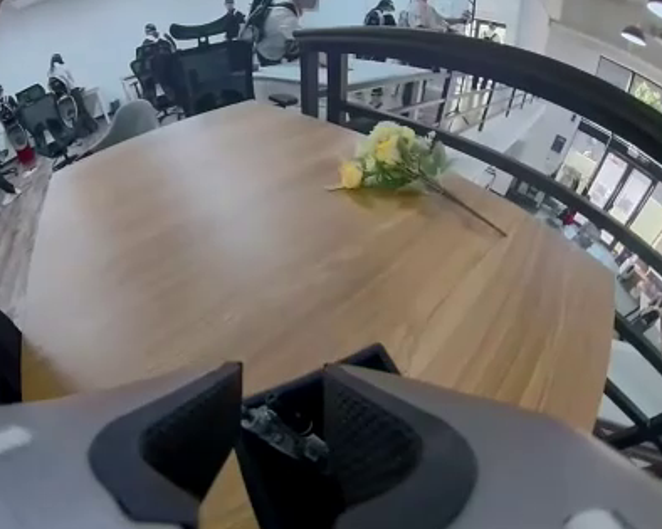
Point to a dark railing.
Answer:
(548, 128)

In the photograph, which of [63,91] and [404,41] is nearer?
[404,41]

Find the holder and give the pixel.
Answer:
(284, 524)

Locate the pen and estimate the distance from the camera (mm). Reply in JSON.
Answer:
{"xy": [284, 434], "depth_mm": 109}

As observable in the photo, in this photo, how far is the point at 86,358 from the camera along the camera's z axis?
0.657 feet

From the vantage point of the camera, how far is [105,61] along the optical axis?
101.14 inches

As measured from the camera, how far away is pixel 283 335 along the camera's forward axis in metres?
0.256

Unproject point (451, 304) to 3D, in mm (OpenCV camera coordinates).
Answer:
(141, 48, 293)

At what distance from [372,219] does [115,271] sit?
39.2cm

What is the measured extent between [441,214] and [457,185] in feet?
0.380

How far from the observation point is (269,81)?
1264 mm

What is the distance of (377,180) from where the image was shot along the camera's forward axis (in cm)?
42.7

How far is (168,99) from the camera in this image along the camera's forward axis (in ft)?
7.718

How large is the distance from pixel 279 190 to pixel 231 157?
199 millimetres

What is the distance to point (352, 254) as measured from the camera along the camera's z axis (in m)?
0.335

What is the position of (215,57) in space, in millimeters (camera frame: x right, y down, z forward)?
(-594, -1150, 1033)

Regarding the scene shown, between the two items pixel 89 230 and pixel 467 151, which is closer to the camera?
pixel 89 230

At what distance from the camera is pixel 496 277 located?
0.323 meters

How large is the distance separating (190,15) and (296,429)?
6.200 meters

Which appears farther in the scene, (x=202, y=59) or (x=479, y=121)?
(x=479, y=121)
